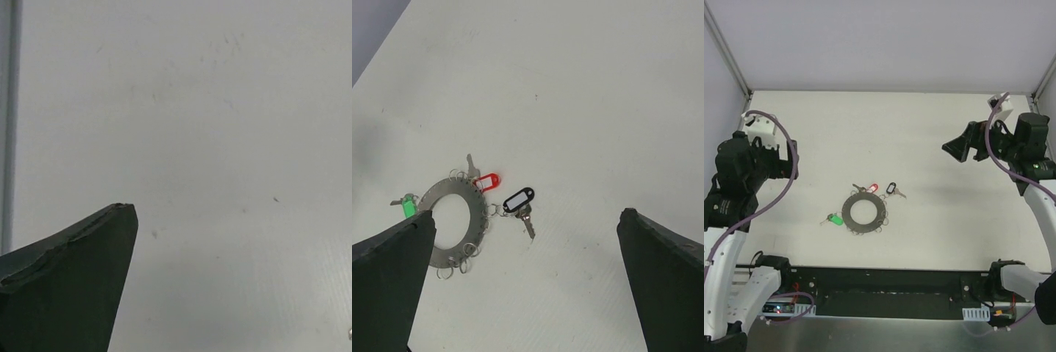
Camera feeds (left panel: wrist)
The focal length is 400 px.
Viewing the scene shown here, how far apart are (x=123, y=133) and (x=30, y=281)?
403mm

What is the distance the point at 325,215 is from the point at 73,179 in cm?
28.7

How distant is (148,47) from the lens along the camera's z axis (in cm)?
50.4

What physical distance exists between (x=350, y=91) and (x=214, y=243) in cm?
22.6

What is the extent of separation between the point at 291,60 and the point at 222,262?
0.243 m

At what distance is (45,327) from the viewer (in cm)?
9.4

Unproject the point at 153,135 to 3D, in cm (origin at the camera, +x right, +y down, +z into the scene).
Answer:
(-2.4, -4.7, 47.1)

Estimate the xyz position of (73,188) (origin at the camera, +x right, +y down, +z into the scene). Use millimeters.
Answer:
(-113, 14, 482)

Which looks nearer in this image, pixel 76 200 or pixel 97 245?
pixel 97 245

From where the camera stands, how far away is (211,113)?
1.501 ft

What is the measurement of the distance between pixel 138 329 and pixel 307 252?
0.617 feet

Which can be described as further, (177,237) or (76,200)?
(76,200)

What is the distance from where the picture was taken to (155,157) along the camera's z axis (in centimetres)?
46.3

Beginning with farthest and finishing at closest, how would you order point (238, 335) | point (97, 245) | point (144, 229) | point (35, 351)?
point (144, 229) → point (238, 335) → point (97, 245) → point (35, 351)

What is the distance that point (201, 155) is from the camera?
1.469 feet

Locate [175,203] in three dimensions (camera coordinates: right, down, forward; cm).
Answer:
(0.2, 3.0, 44.2)

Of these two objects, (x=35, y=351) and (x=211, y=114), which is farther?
(x=211, y=114)

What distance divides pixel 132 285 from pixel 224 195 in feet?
0.441

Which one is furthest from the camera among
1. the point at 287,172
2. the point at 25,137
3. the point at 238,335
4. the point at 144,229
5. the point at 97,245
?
the point at 25,137

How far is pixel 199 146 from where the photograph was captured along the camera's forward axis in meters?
0.451

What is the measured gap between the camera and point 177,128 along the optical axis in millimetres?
465

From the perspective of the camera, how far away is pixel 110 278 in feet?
0.427

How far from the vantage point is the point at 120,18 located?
20.75 inches
